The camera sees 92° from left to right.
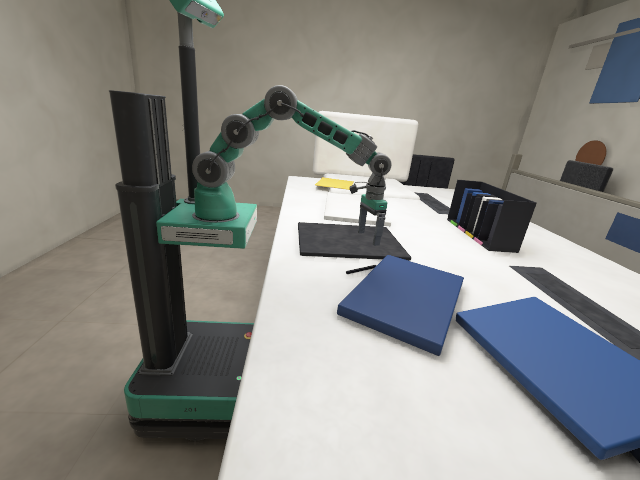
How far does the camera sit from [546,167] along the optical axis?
3.696 m

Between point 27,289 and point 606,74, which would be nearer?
point 27,289

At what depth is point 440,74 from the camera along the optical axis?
3.879m

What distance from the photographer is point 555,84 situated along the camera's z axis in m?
3.643

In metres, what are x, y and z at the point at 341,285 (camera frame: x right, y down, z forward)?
(0.075, 0.160, 1.089)

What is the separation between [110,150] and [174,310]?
298.8 cm

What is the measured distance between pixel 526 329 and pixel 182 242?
1069mm

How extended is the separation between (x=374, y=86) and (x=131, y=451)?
4.094 m

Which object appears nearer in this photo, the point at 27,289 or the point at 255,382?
the point at 255,382

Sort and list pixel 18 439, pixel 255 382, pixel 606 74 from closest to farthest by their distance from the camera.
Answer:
1. pixel 255 382
2. pixel 18 439
3. pixel 606 74

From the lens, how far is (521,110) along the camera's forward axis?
4.089 m

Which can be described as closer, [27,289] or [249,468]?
[249,468]

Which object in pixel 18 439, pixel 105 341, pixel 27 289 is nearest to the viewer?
pixel 18 439

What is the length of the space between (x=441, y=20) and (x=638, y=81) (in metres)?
2.041

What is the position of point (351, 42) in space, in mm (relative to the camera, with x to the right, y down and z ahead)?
(375, -2353, 3701)

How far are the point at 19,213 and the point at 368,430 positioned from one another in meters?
2.945

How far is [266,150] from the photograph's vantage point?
411.9 cm

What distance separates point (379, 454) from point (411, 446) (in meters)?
0.065

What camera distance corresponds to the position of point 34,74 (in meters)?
2.358

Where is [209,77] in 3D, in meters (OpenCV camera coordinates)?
(-1.340, -1.970, 3.765)

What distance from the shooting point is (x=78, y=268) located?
2398 mm

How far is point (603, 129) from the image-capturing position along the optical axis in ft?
9.932

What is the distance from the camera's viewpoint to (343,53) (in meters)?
3.740
